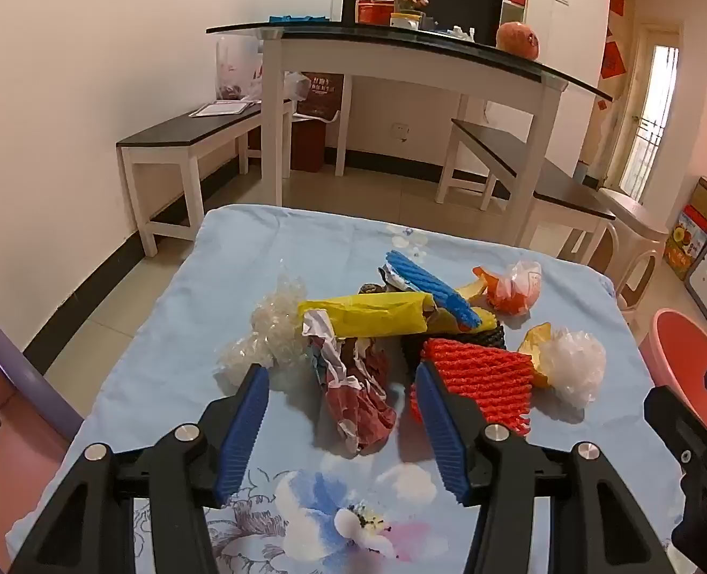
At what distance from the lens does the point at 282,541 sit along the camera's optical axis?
0.141 meters

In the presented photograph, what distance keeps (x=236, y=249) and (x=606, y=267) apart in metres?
1.178

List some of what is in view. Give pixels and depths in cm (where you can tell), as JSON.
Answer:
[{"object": "crumpled red-and-white wrapper", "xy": [357, 392], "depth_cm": 18.8}, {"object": "blue foam net", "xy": [434, 287]}, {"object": "yellow wrapper", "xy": [373, 312], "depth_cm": 20.4}, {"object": "blue flowered cloth", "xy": [330, 509], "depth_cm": 16.2}, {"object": "red foam net", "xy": [480, 375]}, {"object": "white plastic bag", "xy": [574, 362], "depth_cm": 20.9}]

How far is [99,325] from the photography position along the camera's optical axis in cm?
79.1

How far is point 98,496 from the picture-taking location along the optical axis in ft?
0.144

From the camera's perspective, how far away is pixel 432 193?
5.686ft

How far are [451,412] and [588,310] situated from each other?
1.126ft

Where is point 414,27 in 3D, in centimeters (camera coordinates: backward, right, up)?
(-68.9, 17.6, 71.0)

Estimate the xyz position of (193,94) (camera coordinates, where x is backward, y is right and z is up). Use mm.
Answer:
(-1092, -665, 811)

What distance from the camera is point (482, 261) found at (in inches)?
14.33

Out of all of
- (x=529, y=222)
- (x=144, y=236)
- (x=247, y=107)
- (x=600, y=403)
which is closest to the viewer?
(x=600, y=403)

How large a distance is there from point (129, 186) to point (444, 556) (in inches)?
47.11

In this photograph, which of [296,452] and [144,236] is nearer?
[296,452]

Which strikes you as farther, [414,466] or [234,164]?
[234,164]

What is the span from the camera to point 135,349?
22.5cm

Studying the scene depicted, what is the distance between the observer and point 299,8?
4.184ft

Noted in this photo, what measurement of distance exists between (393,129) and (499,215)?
30.23 inches

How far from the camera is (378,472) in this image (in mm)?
185
